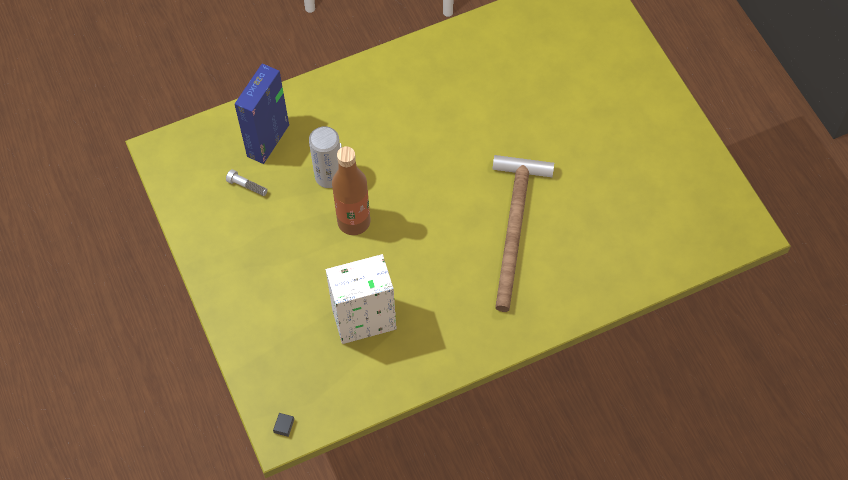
1. How far into the scene is the bottle located at column 350, row 194, counting from the camera?
7.8 ft
2. What's the depth to the block located at column 283, row 424?
7.6 ft
3. Find the distance between the box located at column 262, row 113 and the block located at column 283, row 424.
1.8 ft
